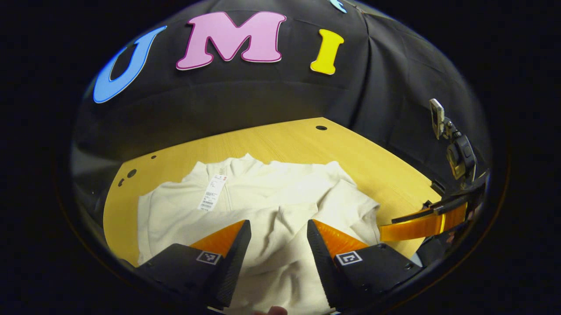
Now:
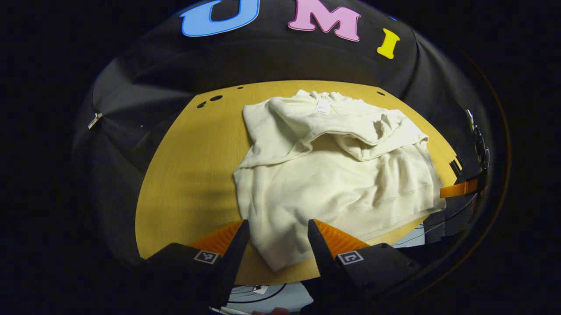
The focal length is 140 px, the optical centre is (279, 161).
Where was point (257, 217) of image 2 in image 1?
out of view
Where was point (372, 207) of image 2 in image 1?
out of view
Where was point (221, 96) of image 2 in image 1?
[135, 170]
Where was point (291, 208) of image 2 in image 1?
out of view
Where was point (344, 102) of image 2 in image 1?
[246, 175]
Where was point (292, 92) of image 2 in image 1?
[192, 163]
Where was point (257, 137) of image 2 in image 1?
[139, 245]
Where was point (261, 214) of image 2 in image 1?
out of view
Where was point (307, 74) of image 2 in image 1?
[218, 127]
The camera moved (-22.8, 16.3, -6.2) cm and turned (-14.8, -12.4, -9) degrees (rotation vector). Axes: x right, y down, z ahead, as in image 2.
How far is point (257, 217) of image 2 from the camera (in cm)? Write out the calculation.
Match in image 1: out of view, so can't triangulate
Depth ≈ 17.8 cm
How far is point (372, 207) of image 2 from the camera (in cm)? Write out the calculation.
Match in image 1: out of view, so can't triangulate
Depth ≈ 17.3 cm
